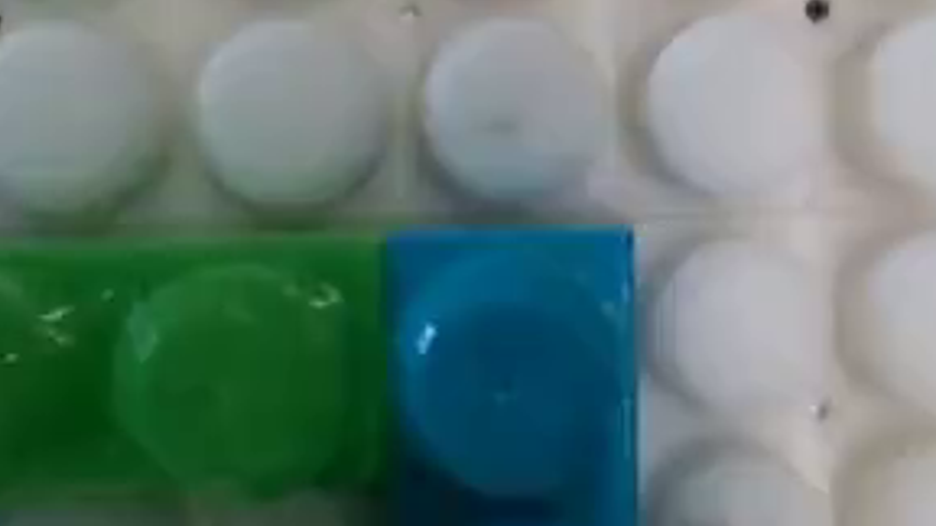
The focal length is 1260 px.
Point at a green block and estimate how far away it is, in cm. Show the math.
Pixel: (43, 368)
Edges: (101, 245), (109, 495)
Apparent size = √((109 - 101)² + (495 - 245)²) = 250 px
Real size ≈ 2.9 cm
Depth = focal length × real size / apparent size = 1260 × 2.9 / 250 = 14.6 cm
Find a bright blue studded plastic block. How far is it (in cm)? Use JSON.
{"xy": [511, 319], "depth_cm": 13.7}
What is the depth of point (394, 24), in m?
0.183
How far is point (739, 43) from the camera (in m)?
0.179
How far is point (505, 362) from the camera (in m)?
0.137
